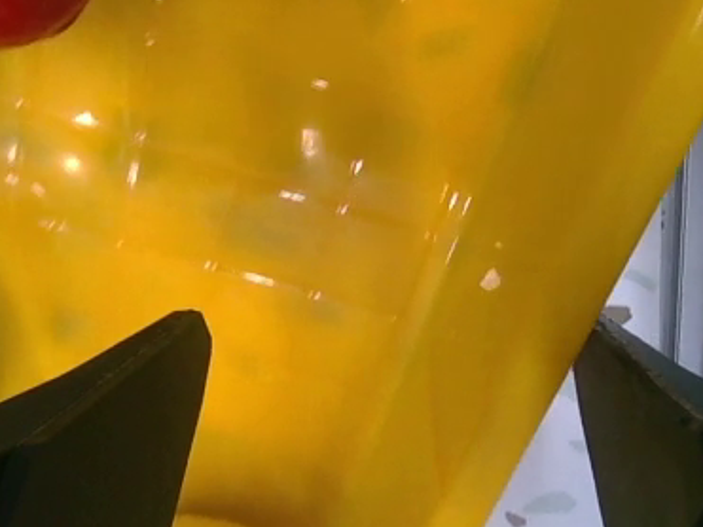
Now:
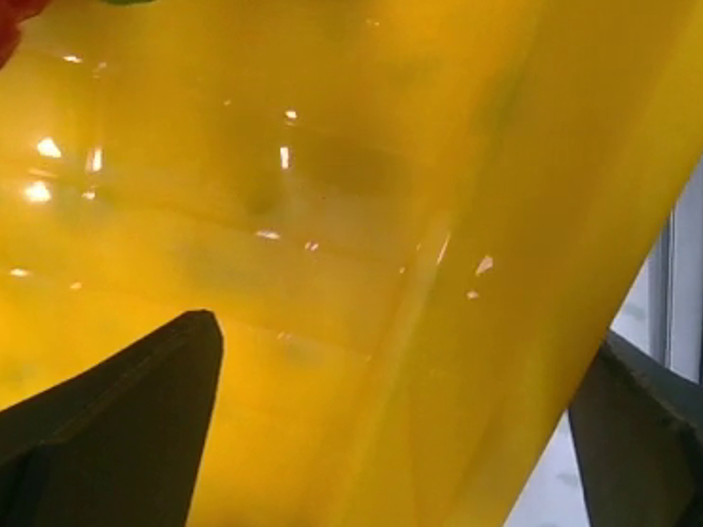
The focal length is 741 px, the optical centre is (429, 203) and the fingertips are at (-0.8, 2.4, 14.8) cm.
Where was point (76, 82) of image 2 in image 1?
[131, 48]
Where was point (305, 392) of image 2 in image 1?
[330, 351]
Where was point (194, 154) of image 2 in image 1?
[236, 117]
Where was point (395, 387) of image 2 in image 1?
[415, 351]
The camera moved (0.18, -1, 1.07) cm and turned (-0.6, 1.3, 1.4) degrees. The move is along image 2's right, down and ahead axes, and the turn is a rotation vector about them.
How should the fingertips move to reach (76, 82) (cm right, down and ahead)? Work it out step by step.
In image 1: (131, 48)
Lens distortion: small
With the camera's turn undone = (131, 48) rotated by (0.6, -1.3, -1.4) degrees = (107, 46)
Parallax in y = 46 − 82 = -36 px
Pixels from centre = 46 − 203 = -157 px
Depth = (focal length × move down − pixels from centre × move ahead) / parallax = (741 × (-1) − (-157) × 1.07) / (-36) = (-741 − (-167.99)) / (-36) = -573.01 / (-36) = 15.9 cm
Right of the camera = (x − centre x) × depth / focal length = (76 − 429) × 15.9 / 741 = -7.6 cm
Down from the camera = (y − centre y) × depth / focal length = (82 − 203) × 15.9 / 741 = -2.6 cm
From the fingertips = (right, down, depth) − fingertips = (-7.6, -2.6, 15.9) − (-0.8, 2.4, 14.8) = (-6.8, -5.0, 1.1) cm
Would the fingertips close on that exact spot? no
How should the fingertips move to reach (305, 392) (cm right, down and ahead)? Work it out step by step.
In image 1: (330, 351)
Lens distortion: small
With the camera's turn undone = (330, 351) rotated by (0.6, -1.3, -1.4) degrees = (317, 346)
Parallax in y = 346 − 392 = -46 px
Pixels from centre = 346 − 203 = 143 px
Depth = (focal length × move down − pixels from centre × move ahead) / parallax = (741 × (-1) − 143 × 1.07) / (-46) = (-741 − 153.01) / (-46) = -894.01 / (-46) = 19.4 cm
Right of the camera = (x − centre x) × depth / focal length = (305 − 429) × 19.4 / 741 = -3.2 cm
Down from the camera = (y − centre y) × depth / focal length = (392 − 203) × 19.4 / 741 = 4.9 cm
From the fingertips = (right, down, depth) − fingertips = (-3.2, 4.9, 19.4) − (-0.8, 2.4, 14.8) = (-2.4, 2.5, 4.6) cm
Would the fingertips close on that exact spot? no
